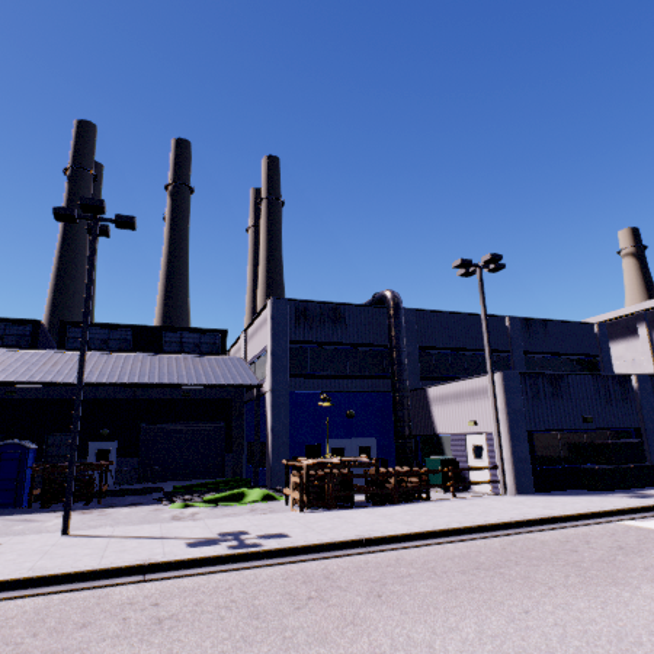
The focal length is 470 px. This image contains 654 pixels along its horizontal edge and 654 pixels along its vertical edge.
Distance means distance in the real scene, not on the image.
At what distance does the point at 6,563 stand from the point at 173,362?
722 inches

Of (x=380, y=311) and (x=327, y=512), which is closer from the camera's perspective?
(x=327, y=512)

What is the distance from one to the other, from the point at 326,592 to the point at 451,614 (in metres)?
2.31

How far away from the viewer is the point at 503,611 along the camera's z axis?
281 inches

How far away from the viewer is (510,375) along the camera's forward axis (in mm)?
19638

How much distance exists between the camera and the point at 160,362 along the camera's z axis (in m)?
27.9

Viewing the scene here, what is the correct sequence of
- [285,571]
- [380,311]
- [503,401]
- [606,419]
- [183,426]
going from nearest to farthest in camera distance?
[285,571]
[503,401]
[606,419]
[380,311]
[183,426]

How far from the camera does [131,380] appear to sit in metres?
23.7

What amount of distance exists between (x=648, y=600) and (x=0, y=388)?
3034 centimetres

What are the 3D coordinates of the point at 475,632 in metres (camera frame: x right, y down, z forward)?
(2.06, 4.25, 6.39)

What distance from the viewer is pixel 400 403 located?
83.4 feet

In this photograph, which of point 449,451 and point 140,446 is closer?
point 449,451

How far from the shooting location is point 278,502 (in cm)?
2015

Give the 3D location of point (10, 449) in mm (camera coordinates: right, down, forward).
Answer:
(-14334, 5642, 21367)

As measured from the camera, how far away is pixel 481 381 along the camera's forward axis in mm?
20980

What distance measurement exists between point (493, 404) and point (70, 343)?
2676 cm

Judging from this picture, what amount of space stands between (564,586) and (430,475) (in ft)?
47.0

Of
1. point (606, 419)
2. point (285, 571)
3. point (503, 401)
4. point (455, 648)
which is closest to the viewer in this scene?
point (455, 648)

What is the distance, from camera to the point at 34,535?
13.5 m

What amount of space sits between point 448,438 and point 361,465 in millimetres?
7672

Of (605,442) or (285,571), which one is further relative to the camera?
(605,442)

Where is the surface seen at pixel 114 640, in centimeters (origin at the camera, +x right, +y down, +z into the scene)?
(-301, 445, 663)

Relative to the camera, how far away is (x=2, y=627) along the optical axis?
7.29m
